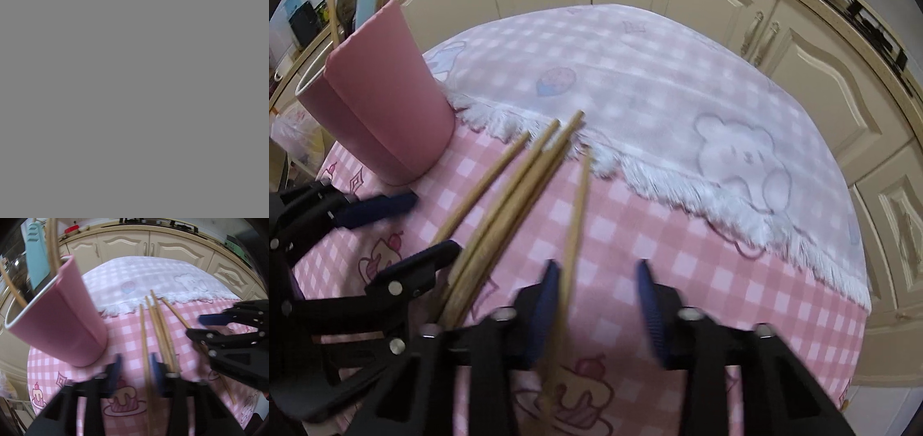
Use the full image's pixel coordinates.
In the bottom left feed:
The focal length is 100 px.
measured depth of the point at <60, 384> ... 0.105 m
depth reading for the pink checked cloth at <127, 333> ... 0.142 m
depth reading for the point at <146, 333> ... 0.141 m
spatial distance the point at <78, 272> to the pink checked cloth at <127, 333> ... 0.100 m
line length the point at <204, 338> to the point at <146, 333> ... 0.076 m
lens-to-point at <78, 272> distance ... 0.061 m
sensor-to-point at <175, 277> distance ... 0.200 m
depth to the point at <64, 360> ... 0.088 m
